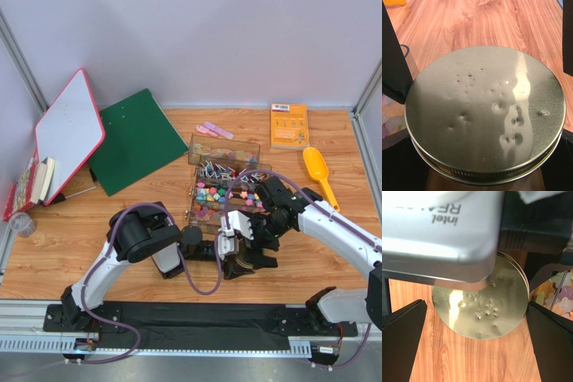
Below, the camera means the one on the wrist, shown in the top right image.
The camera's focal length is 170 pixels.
Can you tell me the distance from the gripper's fingers to the gold lid @ (486, 115) in metres? Round it.
Something like 0.07 meters.
